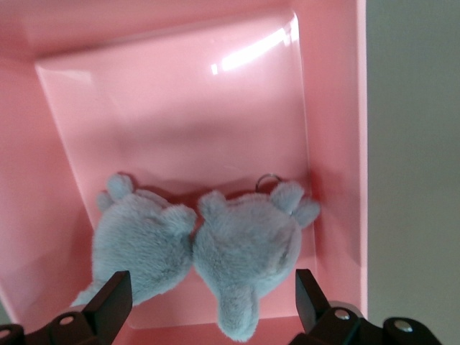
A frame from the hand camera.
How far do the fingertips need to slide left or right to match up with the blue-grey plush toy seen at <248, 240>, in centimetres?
2.4 centimetres to the right.

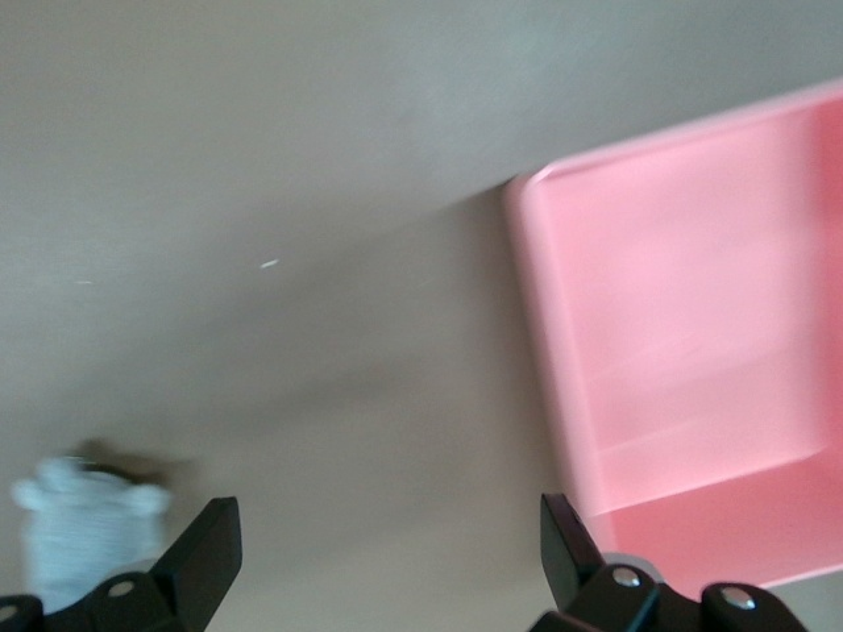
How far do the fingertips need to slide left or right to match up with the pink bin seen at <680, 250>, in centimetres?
20.5 centimetres to the right.

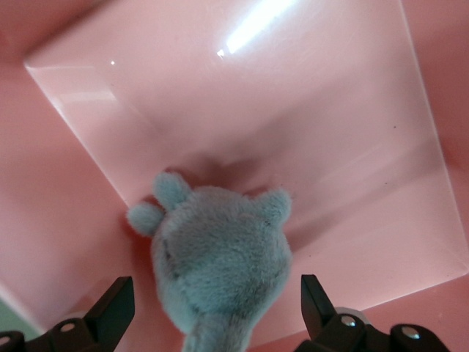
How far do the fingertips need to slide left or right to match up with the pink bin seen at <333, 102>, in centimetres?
7.3 centimetres to the right.

